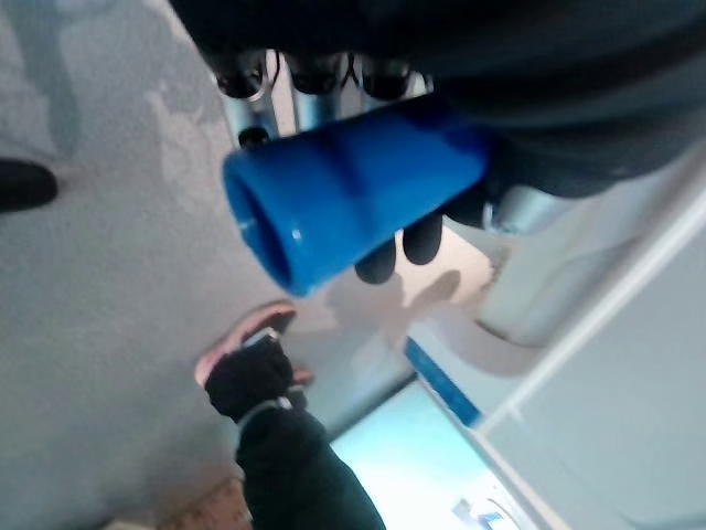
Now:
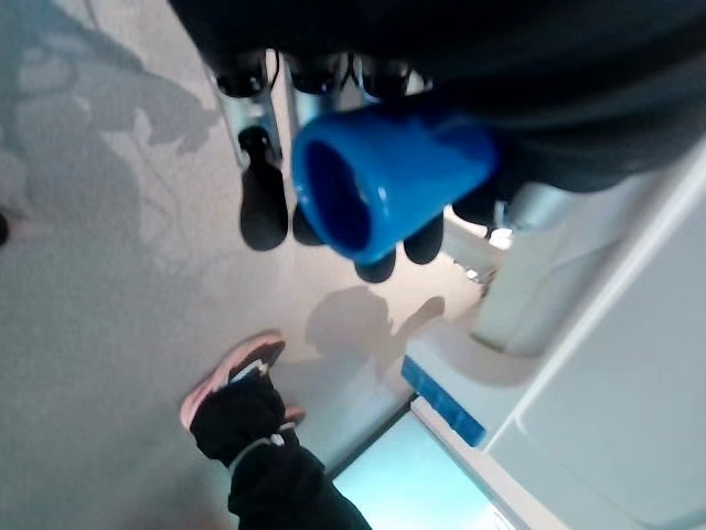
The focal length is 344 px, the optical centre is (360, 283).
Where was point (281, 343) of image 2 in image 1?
[292, 313]
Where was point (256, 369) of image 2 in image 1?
[267, 335]
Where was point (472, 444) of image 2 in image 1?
[468, 424]
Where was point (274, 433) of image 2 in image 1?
[281, 396]
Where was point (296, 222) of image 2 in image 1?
moved
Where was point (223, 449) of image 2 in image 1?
[233, 408]
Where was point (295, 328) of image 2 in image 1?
[306, 299]
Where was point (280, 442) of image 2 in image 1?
[287, 405]
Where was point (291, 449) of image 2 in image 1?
[297, 413]
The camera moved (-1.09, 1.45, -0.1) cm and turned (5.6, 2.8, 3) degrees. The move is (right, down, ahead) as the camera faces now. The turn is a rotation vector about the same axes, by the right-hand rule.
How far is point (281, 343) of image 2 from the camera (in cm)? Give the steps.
In image 1: (292, 313)
Lens distortion: small
With the camera's turn undone = (292, 313) rotated by (-5.6, -2.8, -3) degrees = (276, 352)
Disparity in y = 352 - 343 = 9 px, too small to triangulate
Depth by eye ≈ 80.8 cm
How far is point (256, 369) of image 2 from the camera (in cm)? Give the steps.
In image 1: (267, 335)
Lens distortion: small
With the camera's turn undone = (267, 335) rotated by (-5.6, -2.8, -3) degrees = (250, 377)
Disparity in y = 377 - 369 = 8 px, too small to triangulate
Depth by eye ≈ 74.9 cm
